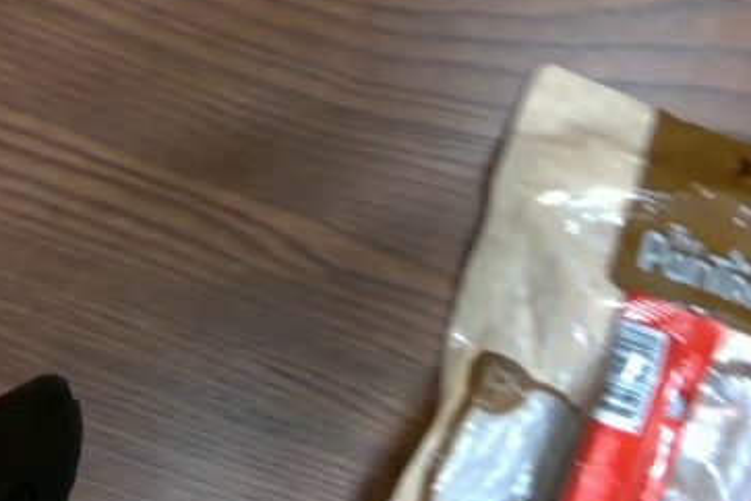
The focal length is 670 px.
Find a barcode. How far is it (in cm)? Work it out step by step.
Pixel: (640, 342)
Edges: (618, 428), (646, 328)
Span in the image = √((646 − 618)² + (428 − 328)²) = 104 px
Actual span ≈ 3.2 cm
Depth = focal length × actual span ÷ span in the image = 670 × 3.2 ÷ 104 = 20.6 cm
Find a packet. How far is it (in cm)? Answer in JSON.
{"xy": [696, 272], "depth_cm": 21.5}
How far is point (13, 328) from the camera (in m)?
0.239
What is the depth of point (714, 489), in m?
0.227
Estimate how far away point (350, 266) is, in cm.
23.9
